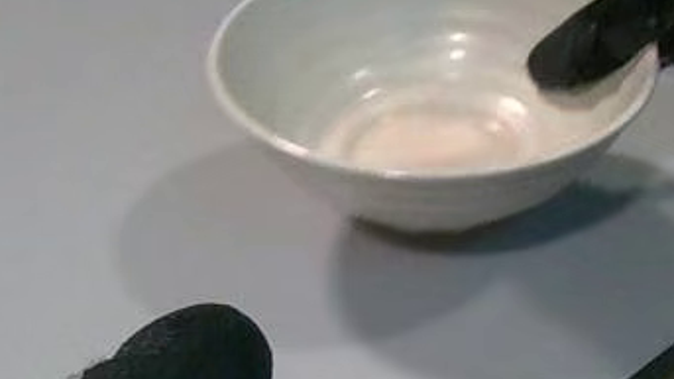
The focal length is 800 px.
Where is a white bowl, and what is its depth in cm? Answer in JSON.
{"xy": [370, 65], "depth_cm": 35.7}
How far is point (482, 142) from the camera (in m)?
0.344
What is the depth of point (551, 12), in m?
0.347
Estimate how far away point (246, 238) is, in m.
0.329
